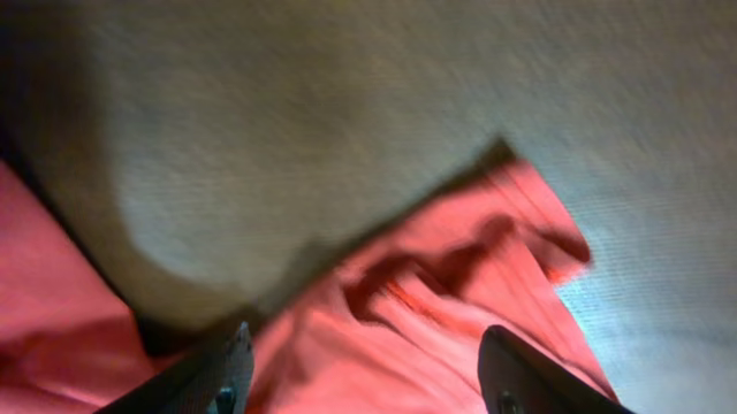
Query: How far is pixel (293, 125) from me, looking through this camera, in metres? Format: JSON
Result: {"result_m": 0.135}
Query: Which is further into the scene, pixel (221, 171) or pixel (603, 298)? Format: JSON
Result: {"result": "pixel (603, 298)"}
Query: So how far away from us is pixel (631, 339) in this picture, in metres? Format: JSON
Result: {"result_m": 0.181}
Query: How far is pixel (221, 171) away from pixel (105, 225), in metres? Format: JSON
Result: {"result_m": 0.053}
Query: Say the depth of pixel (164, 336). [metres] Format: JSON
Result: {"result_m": 0.166}
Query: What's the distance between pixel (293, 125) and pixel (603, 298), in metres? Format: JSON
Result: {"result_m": 0.158}
